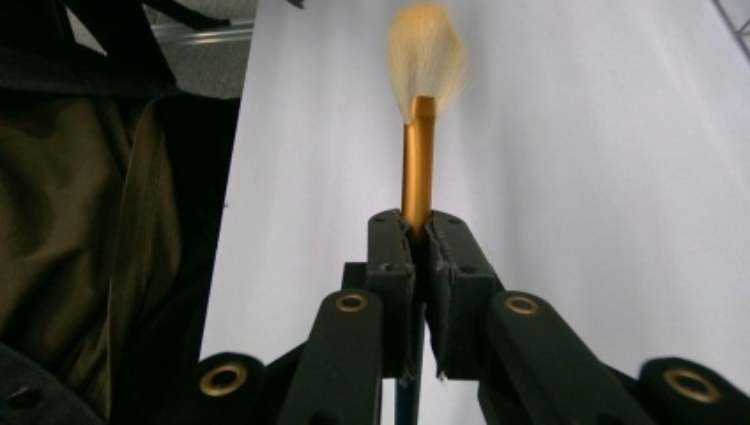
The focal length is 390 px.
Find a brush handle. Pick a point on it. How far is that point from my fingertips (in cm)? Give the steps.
Where the fingertips would meet: at (405, 235), depth ≈ 11.2 cm
Brush handle: at (420, 128), depth ≈ 9.5 cm
Forward = object depth - fingertip depth = 9.5 - 11.2 = -1.7 cm
Right of the fingertips ≈ 0.2 cm
Down from the fingertips ≈ -2.7 cm
Distance = √(forward² + right² + down²) = √((-1.7)² + 0.2² + (-2.7)²) = 3.2 cm
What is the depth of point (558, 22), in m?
0.26
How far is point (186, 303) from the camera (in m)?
0.32
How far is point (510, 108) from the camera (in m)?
0.24
